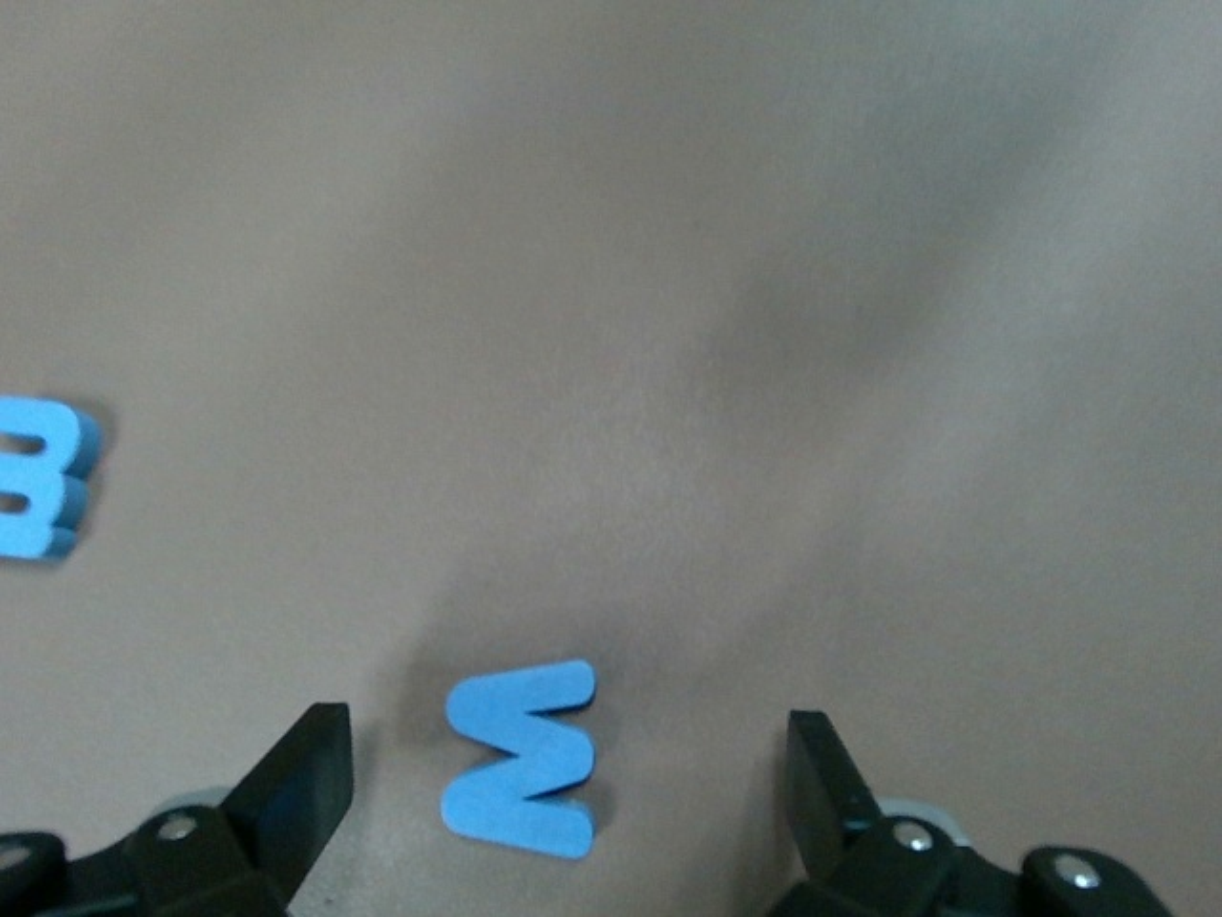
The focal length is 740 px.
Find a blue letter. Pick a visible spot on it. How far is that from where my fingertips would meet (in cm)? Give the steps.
Where the fingertips would meet: pixel (570, 746), depth: about 16.4 cm
Blue letter: pixel (489, 803), depth: about 15.1 cm
Ahead = object depth - fingertip depth = 15.1 - 16.4 = -1.3 cm
Right of the fingertips: about -1.6 cm
Down from the fingertips: about 0.7 cm
Straight-line distance = sqrt(ahead^2 + right^2 + down^2) = sqrt((-1.3)^2 + (-1.6)^2 + 0.7^2) = 2.2 cm
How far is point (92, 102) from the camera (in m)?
0.20
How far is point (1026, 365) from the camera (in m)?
0.18
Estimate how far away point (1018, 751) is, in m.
0.16
